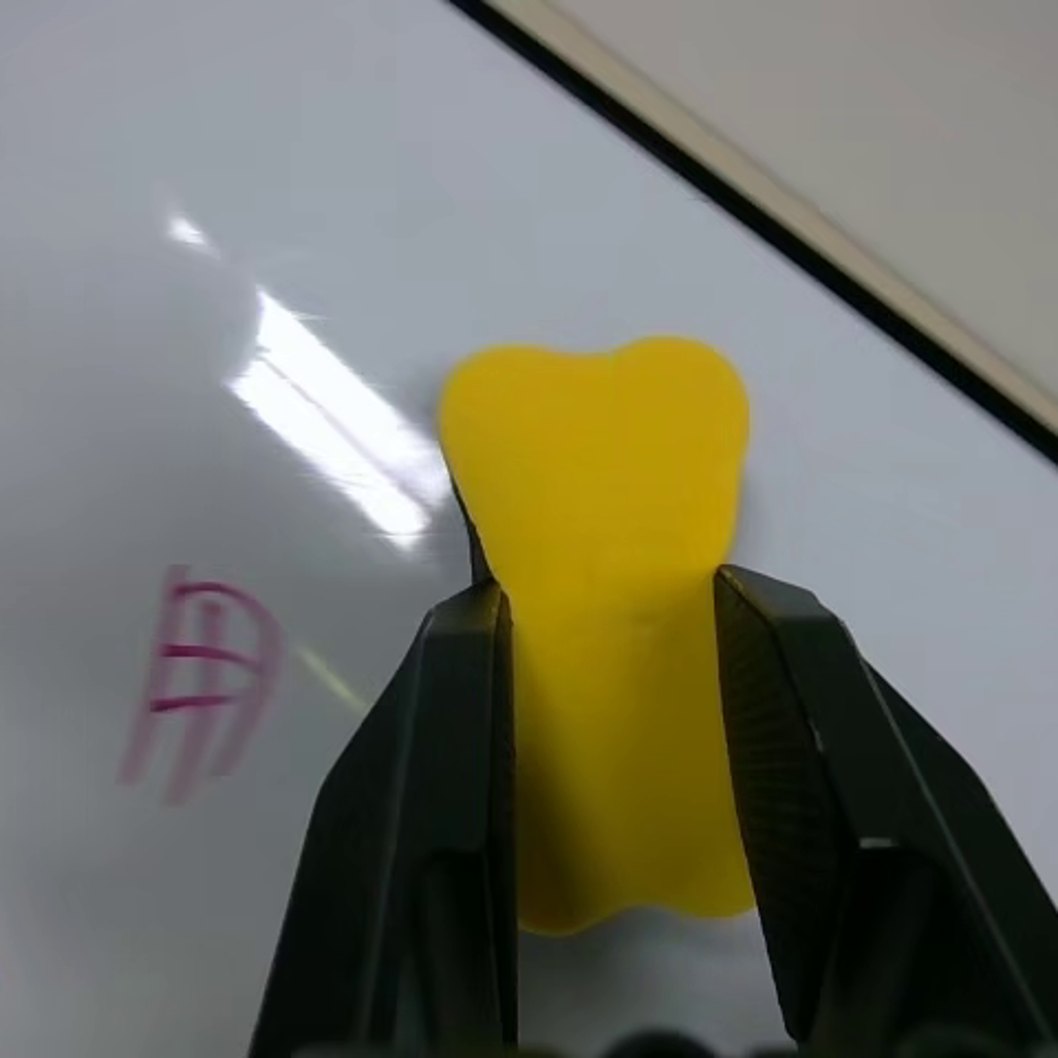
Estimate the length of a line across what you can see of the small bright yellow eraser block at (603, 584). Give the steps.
Physical size ≈ 6.4 cm
Edge pixels: (590, 355), (622, 909)
Size in pixels = √((622 − 590)² + (909 − 355)²) = 555 px
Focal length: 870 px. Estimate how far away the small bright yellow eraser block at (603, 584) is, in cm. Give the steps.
Depth = focal length × physical size ÷ size in pixels = 870 × 6.4 ÷ 555 = 10.0 cm
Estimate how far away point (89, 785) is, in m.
0.115
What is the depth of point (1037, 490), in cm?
12.6
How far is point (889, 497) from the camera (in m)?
0.125
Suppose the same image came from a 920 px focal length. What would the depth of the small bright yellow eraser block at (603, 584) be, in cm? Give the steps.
Depth = focal length × physical size ÷ size in pixels = 920 × 6.4 ÷ 555 = 10.6 cm
